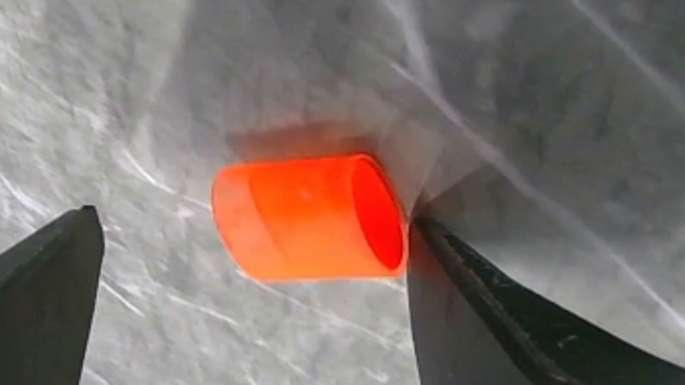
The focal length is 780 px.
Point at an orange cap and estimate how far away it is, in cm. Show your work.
Pixel: (299, 220)
Endpoints: (216, 221), (402, 214)
Apparent size = √((402 - 216)² + (221 - 214)²) = 186 px
True size ≈ 3.6 cm
Distance from the camera = focal length × true size / apparent size = 780 × 3.6 / 186 = 15.1 cm
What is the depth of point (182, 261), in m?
0.194
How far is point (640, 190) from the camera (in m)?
0.123
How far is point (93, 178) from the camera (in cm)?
18.3
